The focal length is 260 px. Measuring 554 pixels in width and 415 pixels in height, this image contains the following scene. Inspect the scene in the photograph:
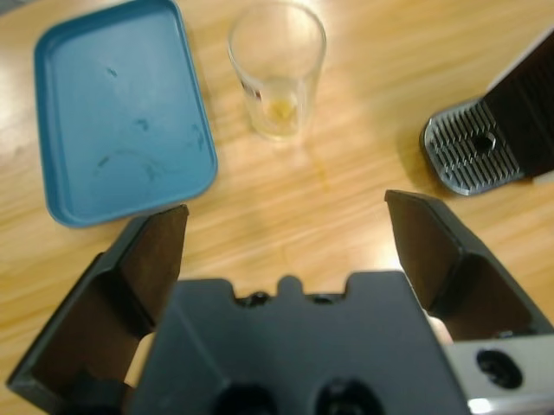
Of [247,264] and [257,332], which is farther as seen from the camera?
[247,264]

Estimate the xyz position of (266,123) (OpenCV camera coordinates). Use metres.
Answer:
(-0.015, -0.092, 0.233)

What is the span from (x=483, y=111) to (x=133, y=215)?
34.3 centimetres

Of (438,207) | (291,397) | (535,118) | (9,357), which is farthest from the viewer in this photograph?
(9,357)

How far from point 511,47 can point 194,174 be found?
14.44 inches

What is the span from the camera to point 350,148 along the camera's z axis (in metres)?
0.257

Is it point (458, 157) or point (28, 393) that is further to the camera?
point (458, 157)

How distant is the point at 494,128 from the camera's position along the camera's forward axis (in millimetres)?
231

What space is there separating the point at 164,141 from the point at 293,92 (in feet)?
0.484

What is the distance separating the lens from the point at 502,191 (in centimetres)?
24.8

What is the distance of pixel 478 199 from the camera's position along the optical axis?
9.74 inches

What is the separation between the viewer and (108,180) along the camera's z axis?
256 millimetres

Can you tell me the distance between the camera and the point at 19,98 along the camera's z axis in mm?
273

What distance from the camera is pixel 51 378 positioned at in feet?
0.173

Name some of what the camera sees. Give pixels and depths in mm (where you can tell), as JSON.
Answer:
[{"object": "clear upright drinking glass", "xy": [277, 69]}, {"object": "flat teal plastic tray", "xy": [121, 112], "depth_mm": 266}, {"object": "thin pale-amber coffee", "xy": [279, 108], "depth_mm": 205}]

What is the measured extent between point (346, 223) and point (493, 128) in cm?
15.7

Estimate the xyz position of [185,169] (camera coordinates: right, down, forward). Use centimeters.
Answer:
(-9.6, -5.5, 25.5)

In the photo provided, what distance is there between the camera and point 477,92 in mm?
263
